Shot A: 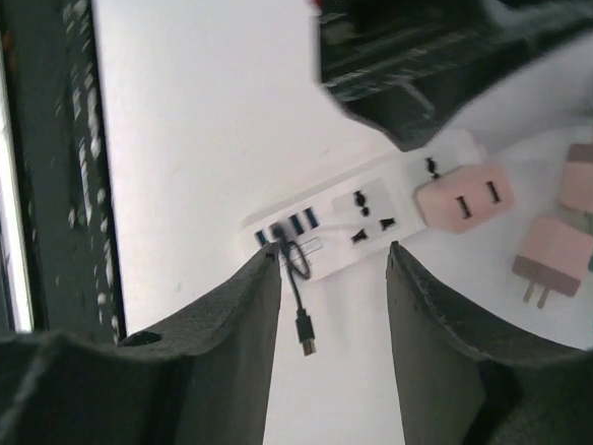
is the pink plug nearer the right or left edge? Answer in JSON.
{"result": "right"}
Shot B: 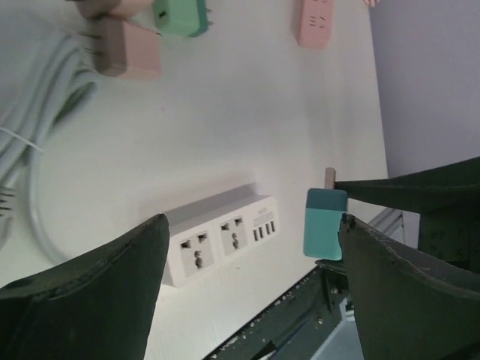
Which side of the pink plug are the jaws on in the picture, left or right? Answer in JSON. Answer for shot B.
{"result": "left"}
